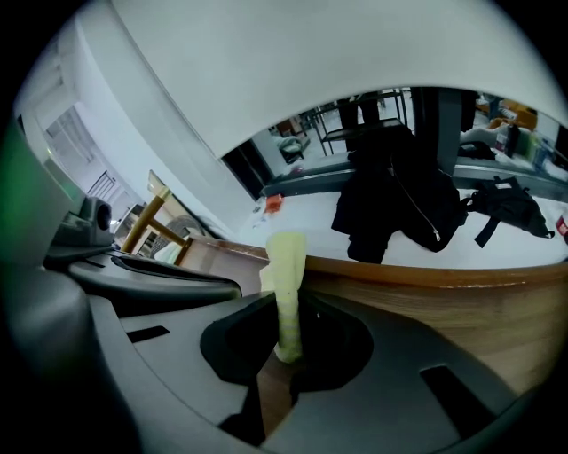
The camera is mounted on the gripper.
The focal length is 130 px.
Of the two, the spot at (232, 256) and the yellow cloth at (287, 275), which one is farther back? The spot at (232, 256).
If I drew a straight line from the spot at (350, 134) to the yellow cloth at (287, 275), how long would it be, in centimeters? 119.5 cm.
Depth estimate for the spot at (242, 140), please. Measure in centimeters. 44.7 cm.
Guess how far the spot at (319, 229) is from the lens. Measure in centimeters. 50.0 cm.
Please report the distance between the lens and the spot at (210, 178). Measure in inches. 23.4 in.
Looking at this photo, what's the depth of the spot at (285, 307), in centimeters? 9.2 cm.
